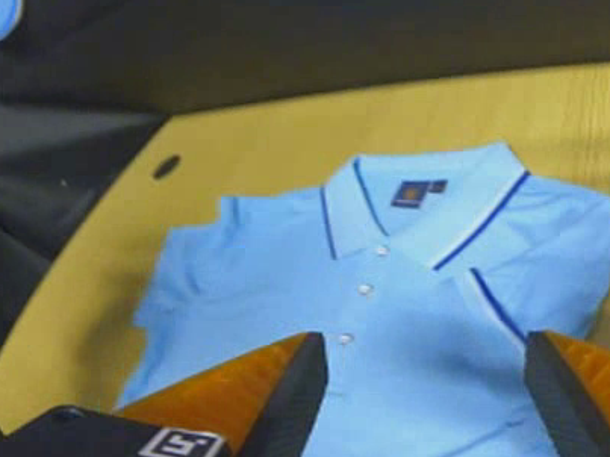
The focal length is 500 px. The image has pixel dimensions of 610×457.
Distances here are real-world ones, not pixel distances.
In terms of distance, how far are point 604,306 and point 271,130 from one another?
46.8 cm

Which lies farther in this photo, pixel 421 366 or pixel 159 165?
pixel 159 165

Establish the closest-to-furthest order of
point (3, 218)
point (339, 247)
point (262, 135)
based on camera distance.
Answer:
point (339, 247) → point (262, 135) → point (3, 218)

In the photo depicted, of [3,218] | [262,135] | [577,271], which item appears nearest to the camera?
[577,271]

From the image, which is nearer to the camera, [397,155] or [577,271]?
[577,271]

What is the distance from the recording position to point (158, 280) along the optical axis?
1.803 ft

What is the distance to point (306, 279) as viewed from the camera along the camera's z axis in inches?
16.44

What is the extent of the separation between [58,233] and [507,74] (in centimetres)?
90.5

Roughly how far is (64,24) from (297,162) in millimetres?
332

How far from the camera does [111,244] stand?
0.681 m

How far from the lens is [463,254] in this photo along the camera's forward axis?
0.335 metres

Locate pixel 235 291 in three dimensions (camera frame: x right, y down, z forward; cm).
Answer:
(-6.8, 6.9, 46.1)

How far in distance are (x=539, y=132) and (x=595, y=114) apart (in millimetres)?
53

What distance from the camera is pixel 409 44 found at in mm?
415

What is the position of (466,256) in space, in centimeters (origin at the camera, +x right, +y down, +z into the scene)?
(11.5, 2.5, 33.3)

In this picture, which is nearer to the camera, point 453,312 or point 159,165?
point 453,312

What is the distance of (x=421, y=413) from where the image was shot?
28.7cm

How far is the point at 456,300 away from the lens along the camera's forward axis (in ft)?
1.045

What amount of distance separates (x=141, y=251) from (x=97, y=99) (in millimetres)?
267

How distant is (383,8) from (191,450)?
39.3 cm

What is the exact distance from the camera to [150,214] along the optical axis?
2.163ft

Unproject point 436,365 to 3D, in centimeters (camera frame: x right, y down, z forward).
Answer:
(8.1, 10.5, 30.1)

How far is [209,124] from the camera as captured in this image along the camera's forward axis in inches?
28.32
